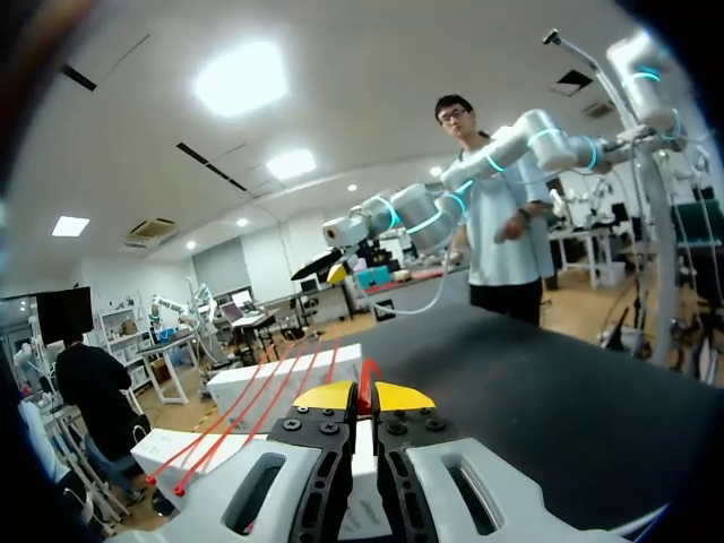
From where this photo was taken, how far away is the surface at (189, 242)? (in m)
4.167
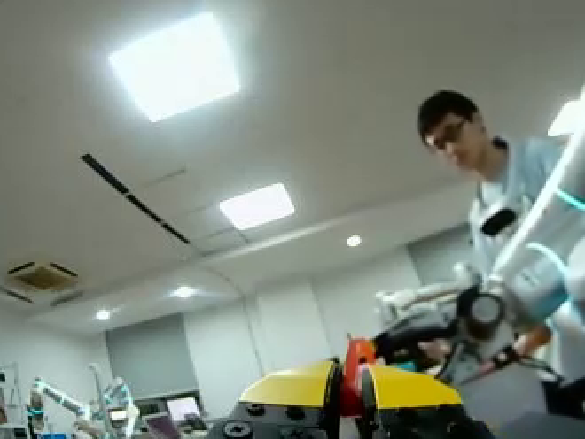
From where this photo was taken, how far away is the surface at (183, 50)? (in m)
1.736
